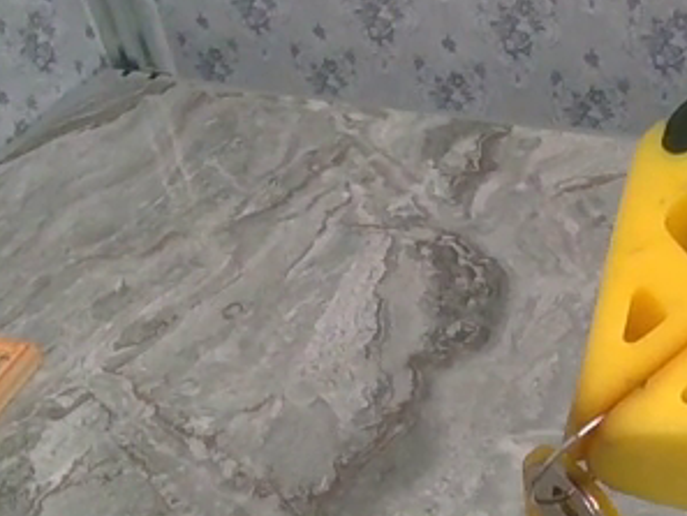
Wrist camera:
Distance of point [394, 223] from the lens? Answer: 58.5 centimetres
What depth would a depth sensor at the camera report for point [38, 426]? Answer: 49.2 centimetres
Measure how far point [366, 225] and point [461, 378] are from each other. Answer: 15.1 centimetres
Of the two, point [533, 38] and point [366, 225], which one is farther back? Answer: point [533, 38]
